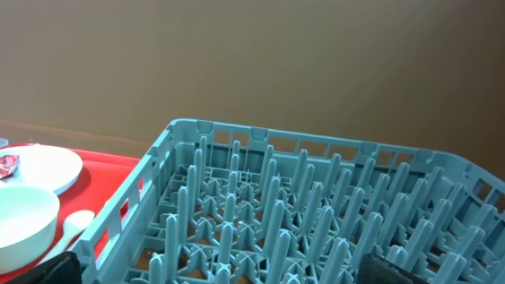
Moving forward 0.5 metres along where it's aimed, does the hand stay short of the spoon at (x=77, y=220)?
No.
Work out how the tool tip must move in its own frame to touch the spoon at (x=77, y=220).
Left 186 millimetres, down 156 millimetres and forward 236 millimetres.
